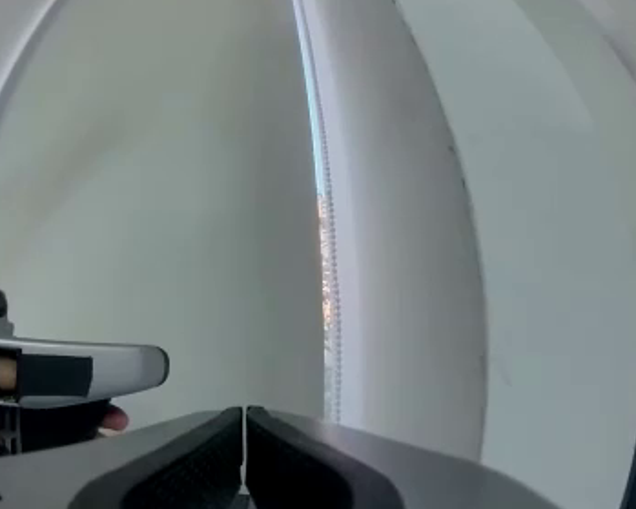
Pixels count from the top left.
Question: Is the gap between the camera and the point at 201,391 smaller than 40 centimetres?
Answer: Yes.

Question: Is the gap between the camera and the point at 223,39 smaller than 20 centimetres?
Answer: No.

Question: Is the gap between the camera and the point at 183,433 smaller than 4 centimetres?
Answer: No.

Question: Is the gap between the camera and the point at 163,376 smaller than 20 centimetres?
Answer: Yes.

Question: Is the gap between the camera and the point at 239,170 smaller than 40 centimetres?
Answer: Yes.

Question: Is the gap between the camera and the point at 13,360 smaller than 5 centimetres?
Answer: No.

